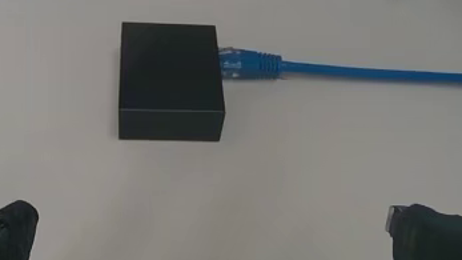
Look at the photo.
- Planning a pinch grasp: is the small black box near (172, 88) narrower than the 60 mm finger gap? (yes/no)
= yes
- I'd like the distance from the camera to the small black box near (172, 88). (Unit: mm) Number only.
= 216
